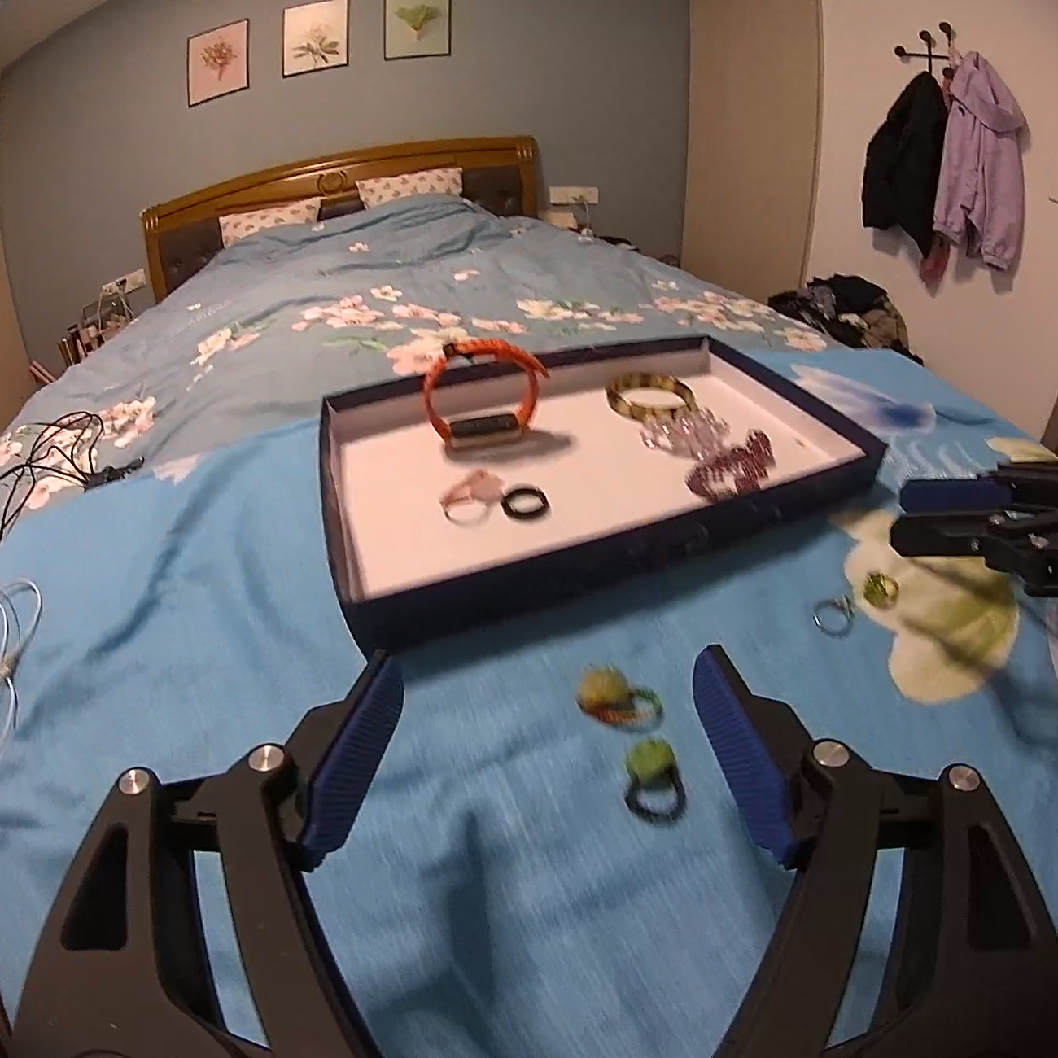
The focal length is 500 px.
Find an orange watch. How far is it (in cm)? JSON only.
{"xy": [481, 431], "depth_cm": 28.6}
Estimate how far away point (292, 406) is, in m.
0.461
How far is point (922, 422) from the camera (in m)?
0.339
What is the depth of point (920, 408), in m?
0.350
